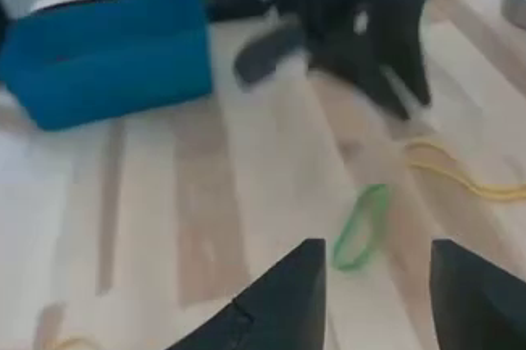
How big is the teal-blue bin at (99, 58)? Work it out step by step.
Physical size ≈ 17.4 cm
Edge pixels: (3, 80), (206, 36)
Size in pixels = √((206 − 3)² + (80 − 36)²) = 208 px
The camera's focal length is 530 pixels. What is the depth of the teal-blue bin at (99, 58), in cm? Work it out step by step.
Distance = focal length × physical size ÷ size in pixels = 530 × 17.4 ÷ 208 = 44.3 cm
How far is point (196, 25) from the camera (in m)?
0.549
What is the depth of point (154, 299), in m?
0.333
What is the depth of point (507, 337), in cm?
7.0
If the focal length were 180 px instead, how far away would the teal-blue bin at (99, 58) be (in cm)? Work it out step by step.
Distance = focal length × physical size ÷ size in pixels = 180 × 17.4 ÷ 208 = 15.1 cm
